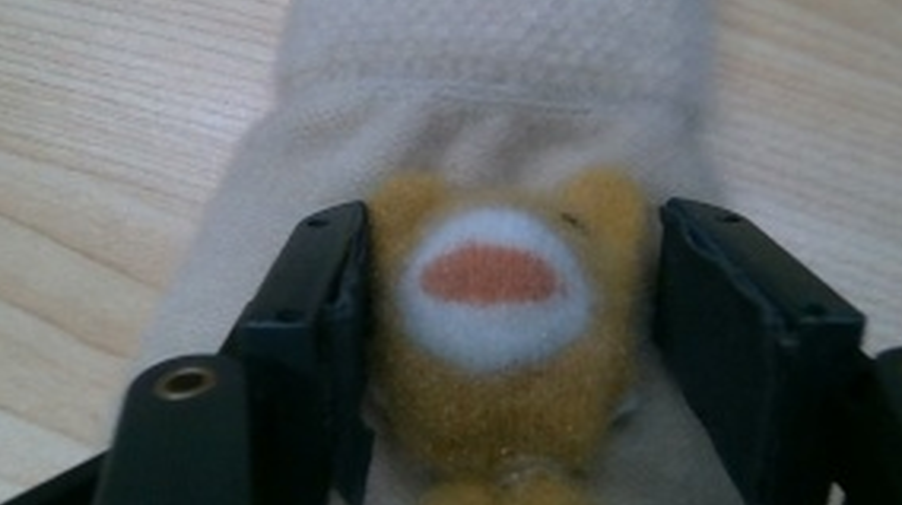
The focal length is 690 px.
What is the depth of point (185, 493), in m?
0.050
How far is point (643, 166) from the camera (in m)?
0.103
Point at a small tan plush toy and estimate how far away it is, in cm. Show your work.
Location: (509, 274)
Opposite edges: (376, 382), (630, 377)
Apparent size = sqrt((630 - 376)^2 + (382 - 377)^2) = 254 px
Real size: about 3.0 cm
Depth = focal length * real size / apparent size = 690 * 3.0 / 254 = 8.1 cm
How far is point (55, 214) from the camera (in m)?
0.124
